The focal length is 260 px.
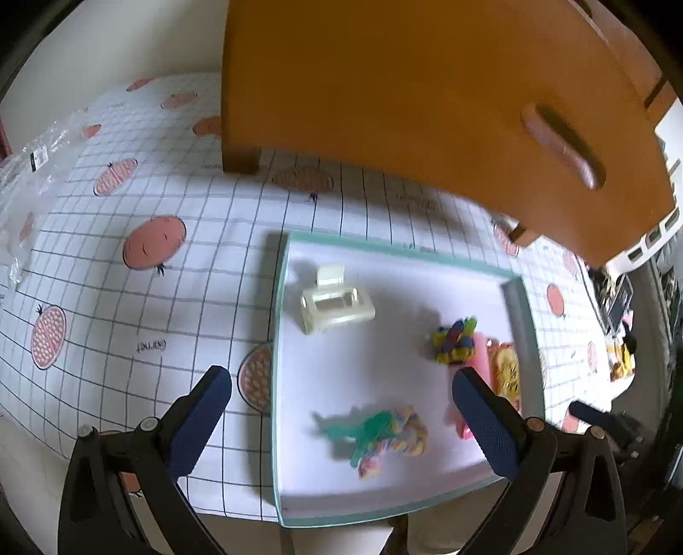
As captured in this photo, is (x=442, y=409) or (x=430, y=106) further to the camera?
(x=442, y=409)

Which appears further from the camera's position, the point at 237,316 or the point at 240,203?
the point at 240,203

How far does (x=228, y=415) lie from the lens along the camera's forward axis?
170 mm

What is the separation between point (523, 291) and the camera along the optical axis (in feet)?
0.896

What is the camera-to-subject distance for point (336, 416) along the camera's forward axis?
18.9cm

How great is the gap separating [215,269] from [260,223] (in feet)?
0.212

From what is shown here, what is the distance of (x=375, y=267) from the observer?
25.3 centimetres

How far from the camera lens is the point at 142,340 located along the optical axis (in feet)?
0.554

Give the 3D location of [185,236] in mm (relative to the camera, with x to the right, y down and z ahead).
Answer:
(-147, -55, 215)

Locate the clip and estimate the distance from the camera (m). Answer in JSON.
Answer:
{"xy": [337, 303], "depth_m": 0.200}

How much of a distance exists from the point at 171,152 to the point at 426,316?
36.2 cm

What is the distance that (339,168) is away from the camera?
306mm

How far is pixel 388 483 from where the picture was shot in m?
0.175

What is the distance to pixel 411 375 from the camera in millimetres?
219

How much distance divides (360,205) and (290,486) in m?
0.280

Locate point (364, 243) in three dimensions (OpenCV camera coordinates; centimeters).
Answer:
(2.2, -4.4, 23.2)

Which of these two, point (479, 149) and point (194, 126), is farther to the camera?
point (194, 126)

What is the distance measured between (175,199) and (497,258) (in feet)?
1.362

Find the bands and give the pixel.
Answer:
(384, 431)
